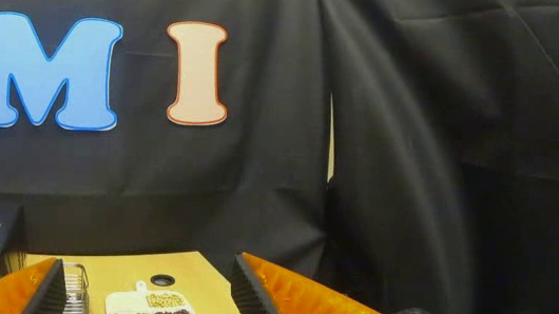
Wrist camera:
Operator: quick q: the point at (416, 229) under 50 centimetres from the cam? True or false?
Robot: False.
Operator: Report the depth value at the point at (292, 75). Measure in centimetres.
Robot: 89.7 centimetres.
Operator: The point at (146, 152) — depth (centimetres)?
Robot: 71.4 centimetres.
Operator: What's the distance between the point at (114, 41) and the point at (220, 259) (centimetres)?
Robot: 67.3 centimetres.
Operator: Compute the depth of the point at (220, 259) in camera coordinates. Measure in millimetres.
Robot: 857 millimetres.
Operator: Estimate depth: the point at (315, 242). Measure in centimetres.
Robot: 96.4 centimetres.
